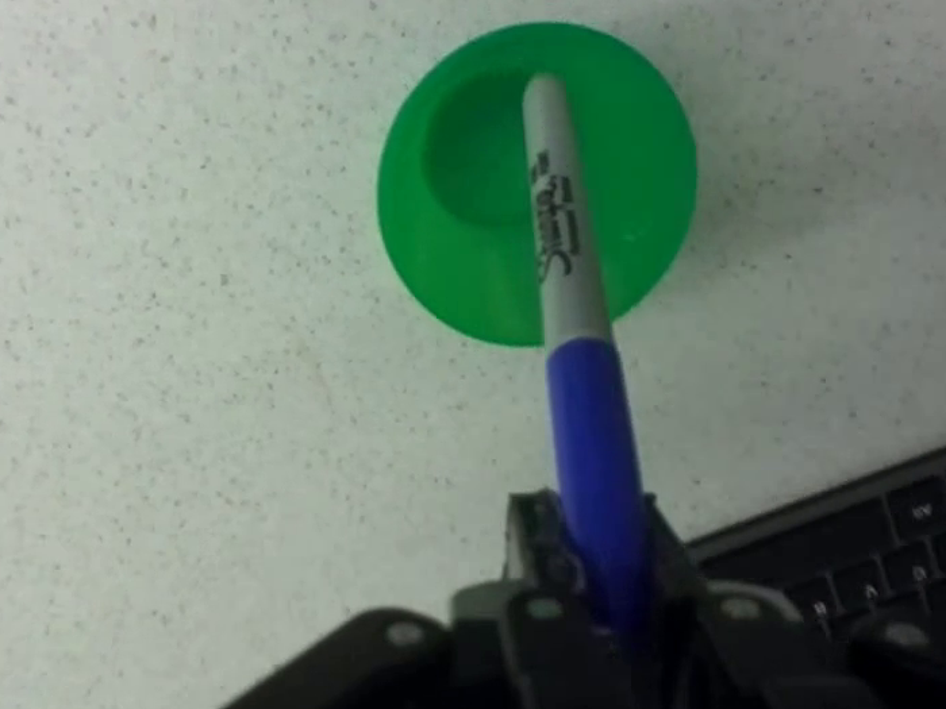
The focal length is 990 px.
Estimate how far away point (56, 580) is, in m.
0.370
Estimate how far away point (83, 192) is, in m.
0.312
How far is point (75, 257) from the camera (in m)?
0.320
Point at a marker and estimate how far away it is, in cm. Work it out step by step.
Pixel: (583, 365)
Opposite edges: (546, 362), (617, 352)
Span in pixels = √((617 − 546)² + (362 − 352)²) = 72 px
Real span ≈ 1.2 cm
Depth = focal length × real span / span in pixels = 990 × 1.2 / 72 = 16.5 cm
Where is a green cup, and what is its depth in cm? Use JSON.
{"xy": [450, 185], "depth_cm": 26.5}
